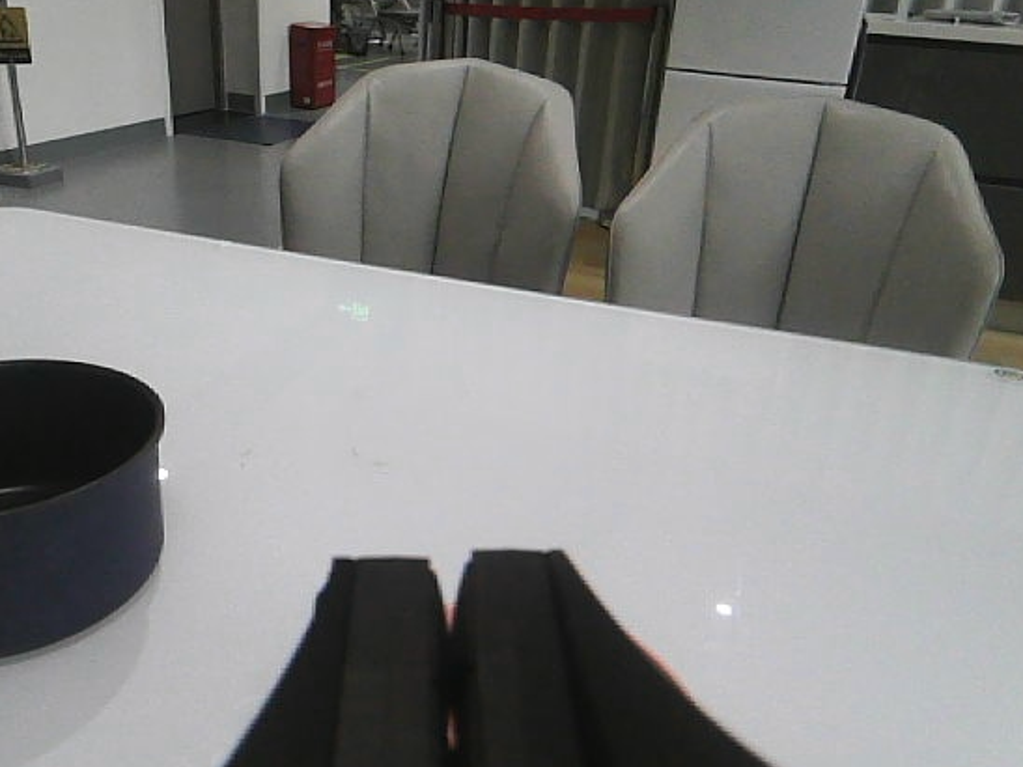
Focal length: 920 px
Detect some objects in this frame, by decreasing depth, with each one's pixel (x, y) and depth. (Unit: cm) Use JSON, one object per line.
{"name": "beige upholstered chair", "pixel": [458, 168], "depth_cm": 144.6}
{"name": "beige upholstered chair", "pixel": [848, 221], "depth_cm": 123.9}

